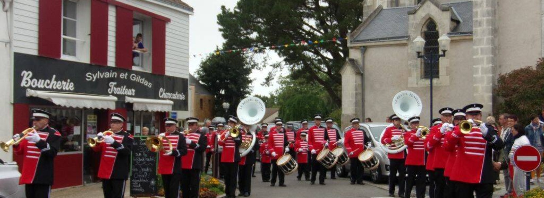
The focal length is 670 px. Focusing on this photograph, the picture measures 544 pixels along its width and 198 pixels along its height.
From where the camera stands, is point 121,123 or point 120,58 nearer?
point 121,123

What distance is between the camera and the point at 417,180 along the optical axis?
44.9 feet

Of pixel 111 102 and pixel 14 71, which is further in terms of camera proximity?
pixel 111 102

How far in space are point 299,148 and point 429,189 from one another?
20.5ft

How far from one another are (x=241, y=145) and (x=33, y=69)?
4.90m

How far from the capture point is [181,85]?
806 inches

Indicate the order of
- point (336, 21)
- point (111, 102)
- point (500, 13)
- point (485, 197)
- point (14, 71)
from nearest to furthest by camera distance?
point (485, 197) < point (14, 71) < point (111, 102) < point (500, 13) < point (336, 21)

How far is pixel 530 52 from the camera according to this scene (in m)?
26.3

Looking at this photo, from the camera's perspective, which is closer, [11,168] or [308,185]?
[11,168]

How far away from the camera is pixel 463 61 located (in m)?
29.3

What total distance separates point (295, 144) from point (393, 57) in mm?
13589

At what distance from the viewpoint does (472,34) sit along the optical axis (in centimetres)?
2844

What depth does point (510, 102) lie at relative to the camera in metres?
25.2

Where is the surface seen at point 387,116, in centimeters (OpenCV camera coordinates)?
(545, 82, 3158)

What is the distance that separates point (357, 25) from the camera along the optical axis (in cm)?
3894

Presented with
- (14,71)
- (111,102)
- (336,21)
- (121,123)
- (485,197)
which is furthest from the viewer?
(336,21)

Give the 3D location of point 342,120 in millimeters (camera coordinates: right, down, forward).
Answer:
(3426, 1040, 32406)

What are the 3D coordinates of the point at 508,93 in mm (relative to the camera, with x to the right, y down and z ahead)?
(8950, -193, 25219)

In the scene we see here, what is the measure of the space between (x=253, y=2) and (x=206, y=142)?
2741cm

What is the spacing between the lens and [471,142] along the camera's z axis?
31.0ft

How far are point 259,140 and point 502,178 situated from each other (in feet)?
24.3

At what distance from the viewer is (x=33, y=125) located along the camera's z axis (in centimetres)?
1034

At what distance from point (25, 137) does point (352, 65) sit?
78.0 feet
